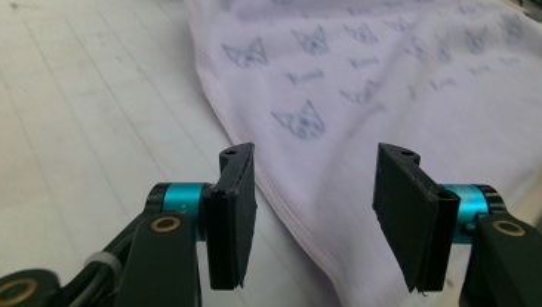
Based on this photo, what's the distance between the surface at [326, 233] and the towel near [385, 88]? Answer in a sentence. It comes to 124 millimetres.
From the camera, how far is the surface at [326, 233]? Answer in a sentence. Its depth is about 137 millimetres.
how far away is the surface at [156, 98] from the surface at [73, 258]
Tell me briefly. roughly 87 millimetres
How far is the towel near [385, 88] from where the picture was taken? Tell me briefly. Roughly 216 millimetres.
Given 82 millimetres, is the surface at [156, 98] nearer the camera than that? no
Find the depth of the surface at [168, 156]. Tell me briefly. About 149 millimetres from the camera.
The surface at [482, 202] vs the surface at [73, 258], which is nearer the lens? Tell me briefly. Looks like the surface at [482, 202].
